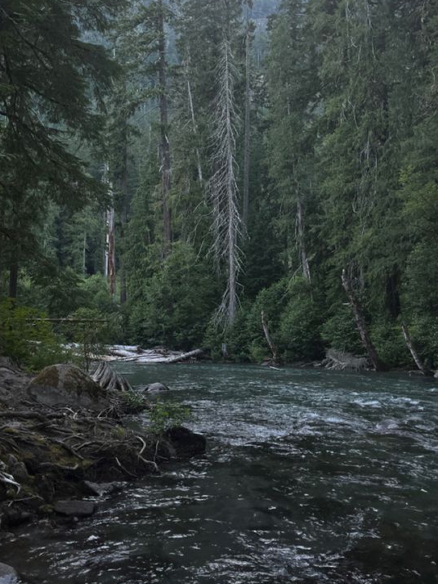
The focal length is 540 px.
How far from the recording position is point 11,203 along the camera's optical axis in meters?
13.5

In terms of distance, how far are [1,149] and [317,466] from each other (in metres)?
8.15

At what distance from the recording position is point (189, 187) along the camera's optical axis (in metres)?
36.4

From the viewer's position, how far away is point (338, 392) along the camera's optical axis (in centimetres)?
1504

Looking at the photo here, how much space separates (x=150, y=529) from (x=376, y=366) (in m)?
18.2

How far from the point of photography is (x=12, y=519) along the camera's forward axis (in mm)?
4978

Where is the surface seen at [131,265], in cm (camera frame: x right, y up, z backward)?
(-730, 221, -4429)

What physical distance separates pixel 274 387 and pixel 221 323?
15196 mm

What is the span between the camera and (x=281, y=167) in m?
32.7

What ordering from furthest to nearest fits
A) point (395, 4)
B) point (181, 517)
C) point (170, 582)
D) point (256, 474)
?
1. point (395, 4)
2. point (256, 474)
3. point (181, 517)
4. point (170, 582)

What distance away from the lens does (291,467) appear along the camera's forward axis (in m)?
7.25

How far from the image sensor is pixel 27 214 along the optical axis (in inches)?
499

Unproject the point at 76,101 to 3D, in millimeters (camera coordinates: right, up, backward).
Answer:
(-2963, 3964, -10998)

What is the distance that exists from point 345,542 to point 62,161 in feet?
30.0

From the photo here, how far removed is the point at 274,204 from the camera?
38.7 m

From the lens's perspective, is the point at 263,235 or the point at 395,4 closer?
the point at 395,4

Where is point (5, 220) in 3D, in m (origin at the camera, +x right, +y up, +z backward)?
(-5.51, 1.84, -13.58)

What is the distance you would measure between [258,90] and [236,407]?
37971mm

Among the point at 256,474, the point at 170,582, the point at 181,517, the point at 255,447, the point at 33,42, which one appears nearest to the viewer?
the point at 170,582

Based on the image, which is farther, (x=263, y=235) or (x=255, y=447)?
(x=263, y=235)

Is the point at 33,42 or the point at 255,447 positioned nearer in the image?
the point at 255,447

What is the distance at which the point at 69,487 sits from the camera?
5.94m

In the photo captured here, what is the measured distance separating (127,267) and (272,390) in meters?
30.9
